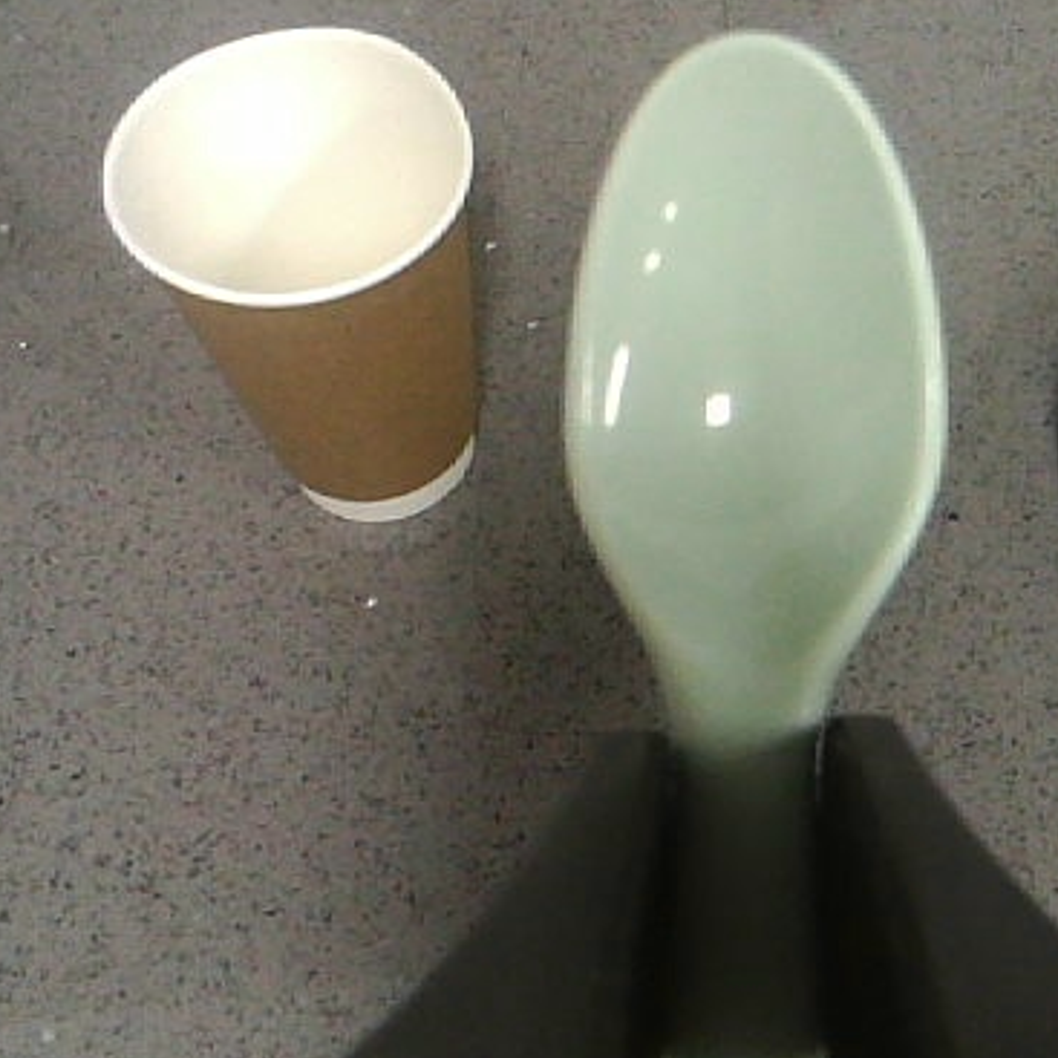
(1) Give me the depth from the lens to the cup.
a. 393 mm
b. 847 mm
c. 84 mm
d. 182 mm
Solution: a
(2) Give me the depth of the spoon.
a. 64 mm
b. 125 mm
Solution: b
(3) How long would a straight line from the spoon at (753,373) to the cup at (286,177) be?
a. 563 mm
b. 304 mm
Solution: b
